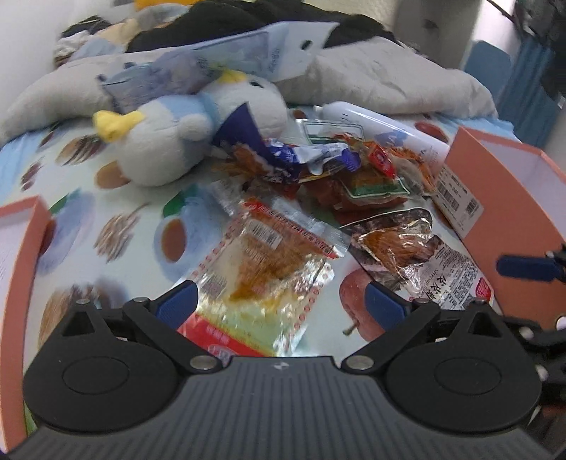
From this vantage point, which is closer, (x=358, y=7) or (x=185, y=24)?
(x=185, y=24)

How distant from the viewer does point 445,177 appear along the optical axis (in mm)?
311

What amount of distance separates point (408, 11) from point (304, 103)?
1.894 meters

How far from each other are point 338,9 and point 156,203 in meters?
1.847

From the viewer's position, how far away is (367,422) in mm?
39

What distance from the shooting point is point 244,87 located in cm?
28.4

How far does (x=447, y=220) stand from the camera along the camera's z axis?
31.7 cm

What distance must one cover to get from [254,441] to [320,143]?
0.329 metres

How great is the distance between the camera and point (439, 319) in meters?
0.080

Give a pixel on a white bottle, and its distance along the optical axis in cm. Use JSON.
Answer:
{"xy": [389, 131], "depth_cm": 36.3}

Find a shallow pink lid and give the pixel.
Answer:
[21, 248]

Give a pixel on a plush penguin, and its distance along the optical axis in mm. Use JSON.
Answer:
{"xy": [170, 142], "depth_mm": 236}

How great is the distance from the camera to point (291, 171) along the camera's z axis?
9.65 inches

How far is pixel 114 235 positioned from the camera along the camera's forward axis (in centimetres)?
23.5

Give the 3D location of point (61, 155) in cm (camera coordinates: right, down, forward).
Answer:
(-36.7, -10.9, 31.4)

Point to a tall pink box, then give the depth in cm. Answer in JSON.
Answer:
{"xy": [495, 198], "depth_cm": 22.9}

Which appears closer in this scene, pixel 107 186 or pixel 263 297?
pixel 263 297

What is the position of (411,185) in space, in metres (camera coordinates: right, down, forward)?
(0.172, -0.047, 0.321)

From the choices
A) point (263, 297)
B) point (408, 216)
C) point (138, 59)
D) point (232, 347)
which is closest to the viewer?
point (232, 347)

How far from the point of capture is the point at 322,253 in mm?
246

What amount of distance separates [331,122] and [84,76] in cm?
48.5
